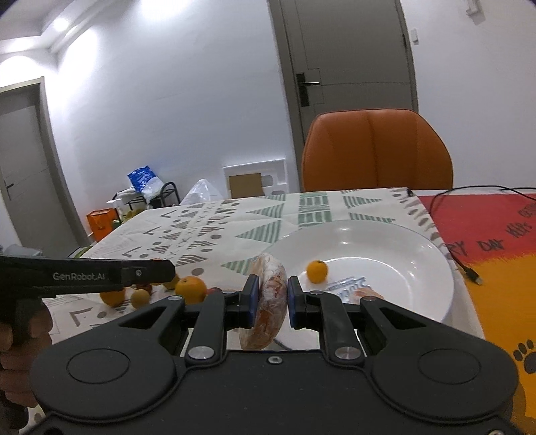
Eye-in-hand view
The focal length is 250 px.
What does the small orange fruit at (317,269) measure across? Just about 0.023 m.
